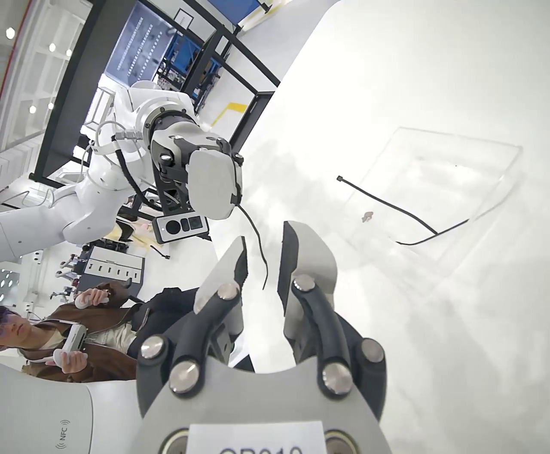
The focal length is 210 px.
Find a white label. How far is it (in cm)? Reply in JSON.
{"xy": [258, 439], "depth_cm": 4.4}
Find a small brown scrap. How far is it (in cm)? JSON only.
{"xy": [367, 216], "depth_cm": 23.2}
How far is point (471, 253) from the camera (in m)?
0.156
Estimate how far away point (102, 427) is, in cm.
28.4
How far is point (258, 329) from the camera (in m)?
0.279
